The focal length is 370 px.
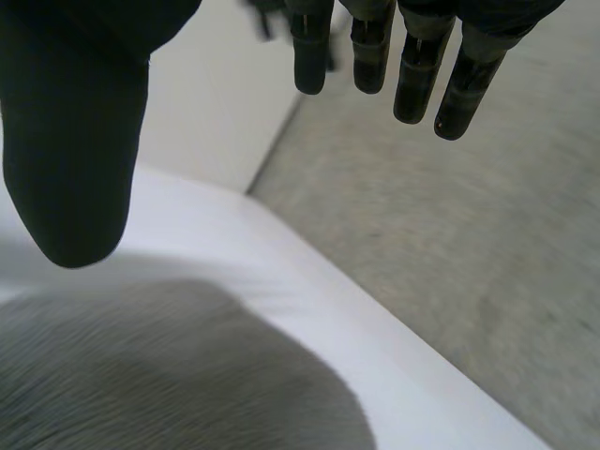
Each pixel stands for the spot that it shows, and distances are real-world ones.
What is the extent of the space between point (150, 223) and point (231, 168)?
0.406 meters

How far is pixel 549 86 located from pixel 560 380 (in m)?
0.447

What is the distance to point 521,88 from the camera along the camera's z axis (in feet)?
2.000

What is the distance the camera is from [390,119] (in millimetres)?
749

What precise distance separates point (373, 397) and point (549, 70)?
1.882ft

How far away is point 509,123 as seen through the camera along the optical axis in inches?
24.11

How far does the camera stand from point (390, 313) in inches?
26.44

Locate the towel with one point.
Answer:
(142, 375)

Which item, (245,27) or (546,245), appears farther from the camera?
(245,27)

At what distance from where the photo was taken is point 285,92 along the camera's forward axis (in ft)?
2.876

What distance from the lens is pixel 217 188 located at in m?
0.867

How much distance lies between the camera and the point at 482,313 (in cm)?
59.3

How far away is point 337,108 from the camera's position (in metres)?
0.835

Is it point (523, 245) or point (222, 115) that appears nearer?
point (523, 245)

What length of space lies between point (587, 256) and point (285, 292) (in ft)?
1.426

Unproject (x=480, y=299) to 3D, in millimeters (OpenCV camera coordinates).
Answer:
(299, 126, 597)

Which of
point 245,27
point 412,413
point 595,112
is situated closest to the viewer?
point 412,413

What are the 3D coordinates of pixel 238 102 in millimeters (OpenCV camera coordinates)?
(-127, -261, 808)
